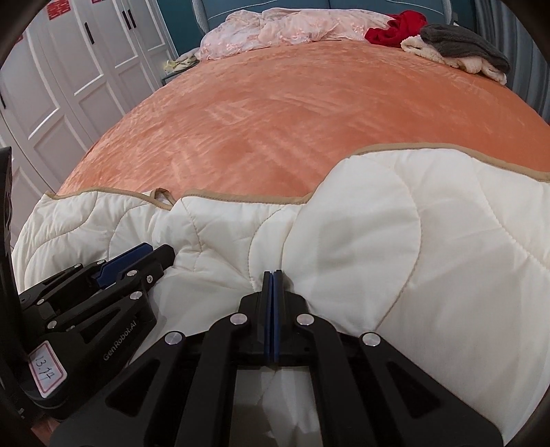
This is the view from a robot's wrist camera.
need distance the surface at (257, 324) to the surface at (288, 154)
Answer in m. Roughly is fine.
Straight line: 0.15 metres.
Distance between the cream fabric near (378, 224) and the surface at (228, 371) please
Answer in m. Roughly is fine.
They're about 0.09 metres apart.
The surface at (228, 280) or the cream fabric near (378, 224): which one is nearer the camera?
The cream fabric near (378, 224) is closer to the camera.
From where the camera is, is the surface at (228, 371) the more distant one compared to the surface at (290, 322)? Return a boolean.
False
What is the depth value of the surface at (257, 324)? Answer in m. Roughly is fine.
It's roughly 0.08 metres from the lens.
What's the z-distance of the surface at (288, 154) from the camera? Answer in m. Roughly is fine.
I'd estimate 0.19 metres.
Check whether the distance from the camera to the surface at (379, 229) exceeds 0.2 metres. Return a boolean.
False
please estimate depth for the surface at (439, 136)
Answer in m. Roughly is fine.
About 0.17 metres from the camera.
